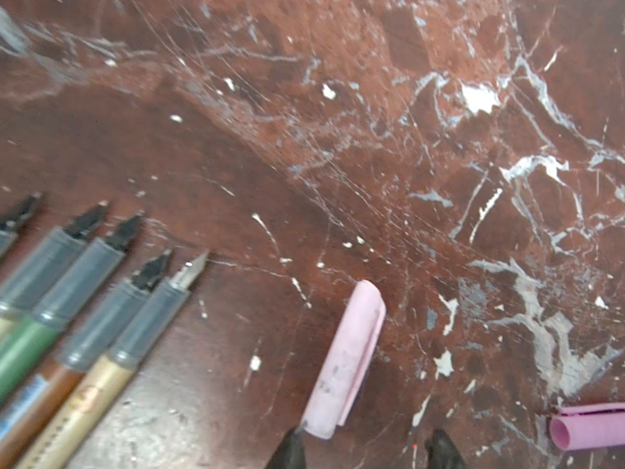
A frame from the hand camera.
Is the darker pink cap at pixel (605, 426) to the right of the tool center point of the end effector?
Answer:
yes
Pick the pale pink pen cap at pixel (347, 360) as your reference: is the darker pink cap at pixel (605, 426) to the left or to the right in the frame?
Answer:
right
Would 29 millimeters of travel straight ahead put the fingertips further forward than the darker pink cap at pixel (605, 426)?
Answer:
no
